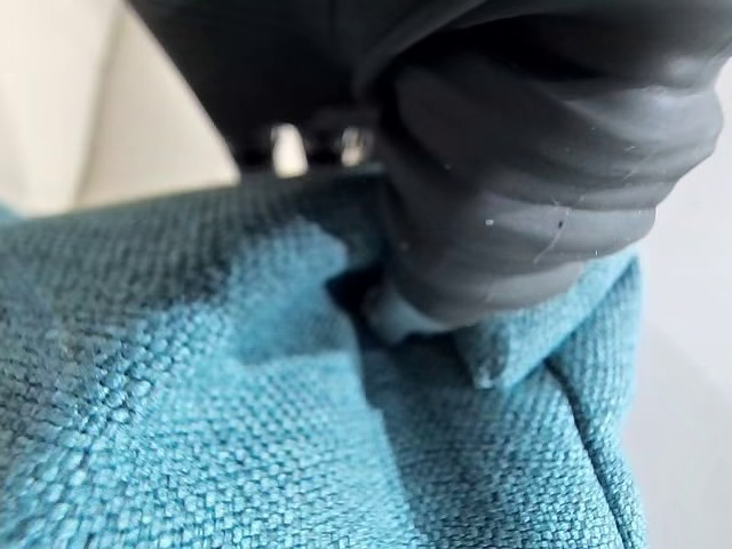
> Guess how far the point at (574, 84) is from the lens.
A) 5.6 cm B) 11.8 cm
A) 5.6 cm
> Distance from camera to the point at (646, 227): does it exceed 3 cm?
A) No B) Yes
B) Yes
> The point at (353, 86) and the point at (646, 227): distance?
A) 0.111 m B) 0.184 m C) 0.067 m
C) 0.067 m
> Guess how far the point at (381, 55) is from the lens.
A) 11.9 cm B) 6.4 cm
B) 6.4 cm
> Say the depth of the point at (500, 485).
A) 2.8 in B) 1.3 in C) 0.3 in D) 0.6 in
A) 2.8 in
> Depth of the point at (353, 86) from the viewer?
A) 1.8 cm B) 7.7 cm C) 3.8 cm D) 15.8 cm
B) 7.7 cm
